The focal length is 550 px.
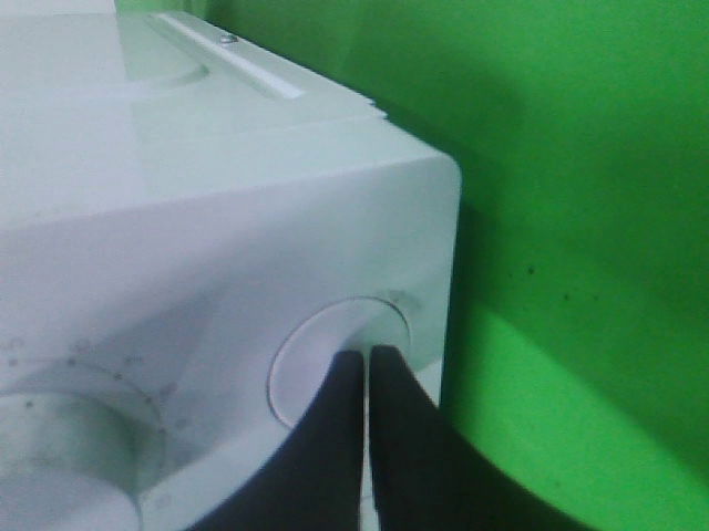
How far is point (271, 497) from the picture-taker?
0.215ft

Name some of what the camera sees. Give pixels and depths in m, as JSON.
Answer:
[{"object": "round button", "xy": [305, 371], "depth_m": 0.115}]

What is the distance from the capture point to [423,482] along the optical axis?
7.1 cm

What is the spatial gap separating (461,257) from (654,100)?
0.209 ft

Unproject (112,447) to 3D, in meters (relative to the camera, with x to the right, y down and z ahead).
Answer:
(-0.040, 0.034, 0.093)

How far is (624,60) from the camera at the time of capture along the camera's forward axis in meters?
0.094

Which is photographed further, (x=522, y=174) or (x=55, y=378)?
(x=522, y=174)

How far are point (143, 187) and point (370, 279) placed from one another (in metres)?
0.048

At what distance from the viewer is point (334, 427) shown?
8.5 cm

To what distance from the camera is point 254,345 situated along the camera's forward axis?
0.107 metres

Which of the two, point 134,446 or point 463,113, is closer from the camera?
point 134,446

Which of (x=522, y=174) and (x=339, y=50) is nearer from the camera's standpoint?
(x=522, y=174)

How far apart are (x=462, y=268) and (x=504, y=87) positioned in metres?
0.048

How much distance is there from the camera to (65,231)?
8.3 cm

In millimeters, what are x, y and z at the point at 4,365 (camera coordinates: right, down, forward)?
(-53, 18, 86)

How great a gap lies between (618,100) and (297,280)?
0.066 metres

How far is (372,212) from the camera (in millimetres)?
110

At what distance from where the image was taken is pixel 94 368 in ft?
0.304
